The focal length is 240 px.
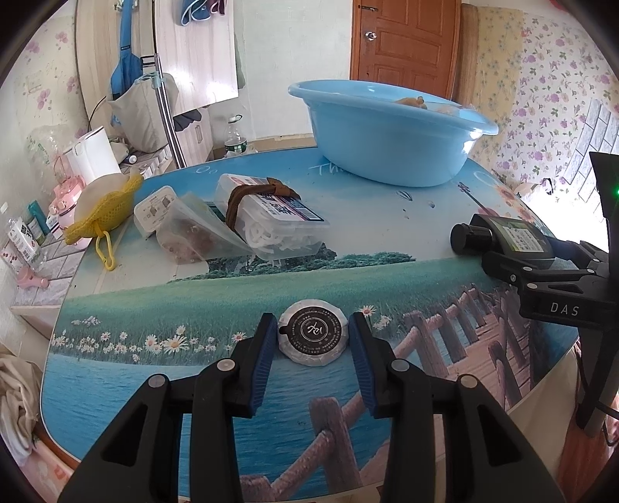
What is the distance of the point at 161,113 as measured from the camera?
1.632ft

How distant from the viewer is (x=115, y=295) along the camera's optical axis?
5.61 inches

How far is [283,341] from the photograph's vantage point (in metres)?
0.12

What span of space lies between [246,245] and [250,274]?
0.03m

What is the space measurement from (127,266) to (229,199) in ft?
0.39

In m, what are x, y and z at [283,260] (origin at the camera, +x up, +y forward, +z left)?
(-0.001, 0.166, 0.019)

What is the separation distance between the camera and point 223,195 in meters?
0.15

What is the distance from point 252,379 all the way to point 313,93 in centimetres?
21.0

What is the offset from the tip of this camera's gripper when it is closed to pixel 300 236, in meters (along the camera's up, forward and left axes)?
(0.048, 0.009, 0.006)

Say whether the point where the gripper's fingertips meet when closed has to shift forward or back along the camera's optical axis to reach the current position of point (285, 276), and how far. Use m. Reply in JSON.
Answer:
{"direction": "forward", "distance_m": 0.026}

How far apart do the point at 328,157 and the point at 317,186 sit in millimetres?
52

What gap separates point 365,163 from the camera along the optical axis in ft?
0.73

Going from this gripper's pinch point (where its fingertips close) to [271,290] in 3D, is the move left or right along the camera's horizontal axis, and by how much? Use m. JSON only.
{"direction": "left", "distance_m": 0.025}

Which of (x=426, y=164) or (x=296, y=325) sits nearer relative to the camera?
(x=296, y=325)

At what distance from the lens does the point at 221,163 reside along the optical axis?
0.953ft

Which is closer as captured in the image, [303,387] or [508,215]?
[303,387]

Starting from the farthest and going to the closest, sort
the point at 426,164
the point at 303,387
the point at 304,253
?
the point at 426,164
the point at 304,253
the point at 303,387

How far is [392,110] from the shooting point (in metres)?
0.14

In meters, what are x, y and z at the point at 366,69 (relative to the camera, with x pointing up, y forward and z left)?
(1.310, 1.223, -0.381)

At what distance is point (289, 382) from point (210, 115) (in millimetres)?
1735

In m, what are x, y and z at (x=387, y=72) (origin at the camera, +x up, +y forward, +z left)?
(1.327, 1.243, -0.548)

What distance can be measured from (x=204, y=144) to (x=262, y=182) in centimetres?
140.2

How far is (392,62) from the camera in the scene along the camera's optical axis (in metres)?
1.18

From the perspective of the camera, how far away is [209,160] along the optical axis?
139.5cm

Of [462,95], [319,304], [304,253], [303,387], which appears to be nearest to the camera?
[303,387]

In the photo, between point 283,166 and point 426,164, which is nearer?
point 426,164

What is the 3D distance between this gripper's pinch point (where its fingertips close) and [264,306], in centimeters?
3.0
